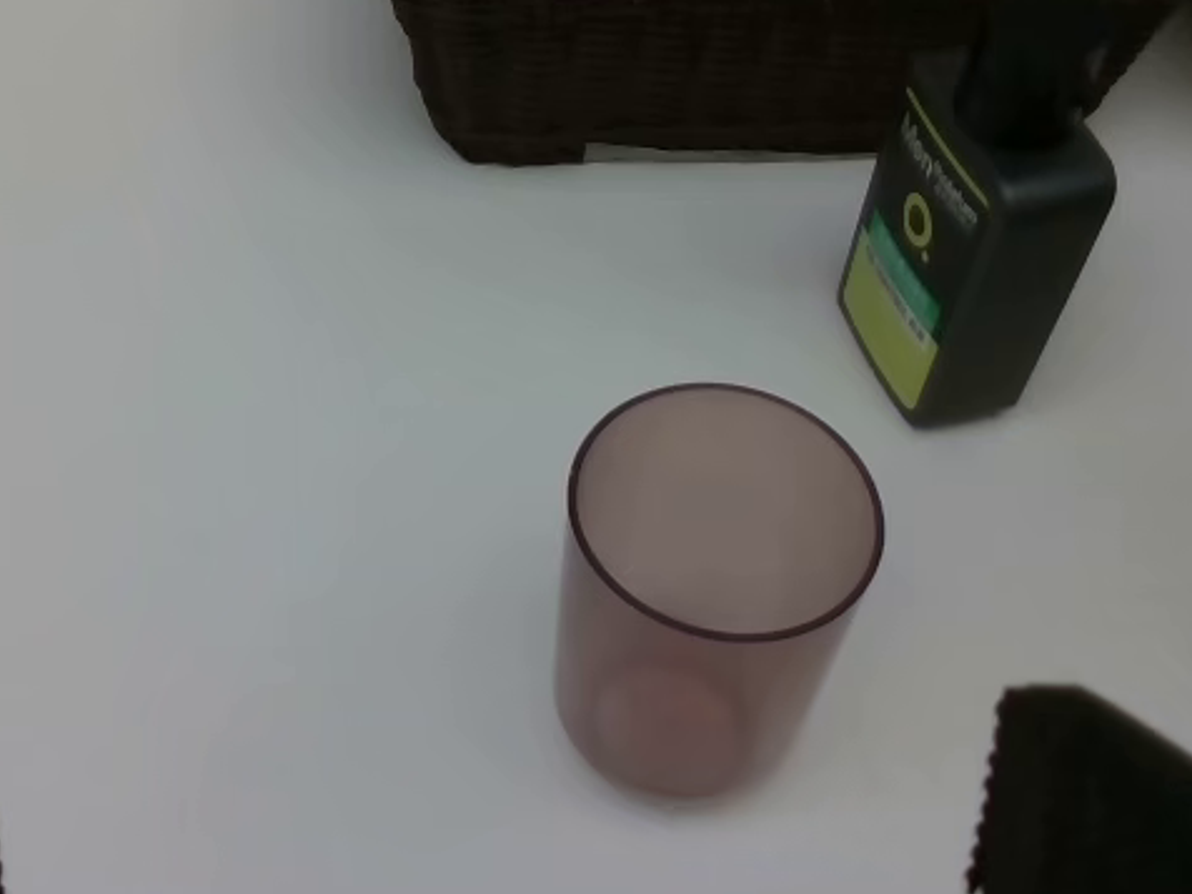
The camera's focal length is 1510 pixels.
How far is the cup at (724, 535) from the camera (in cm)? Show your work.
Actual size ~ 9.9 cm
Edges: (705, 794), (735, 387)
Size in pixels = sqrt((735 - 705)**2 + (794 - 387)**2) = 408 px
Distance from the camera = focal length * actual size / size in pixels = 1510 * 9.9 / 408 = 36.6 cm
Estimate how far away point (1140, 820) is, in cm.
9.8
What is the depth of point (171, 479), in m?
0.442
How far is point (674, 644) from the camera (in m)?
0.316
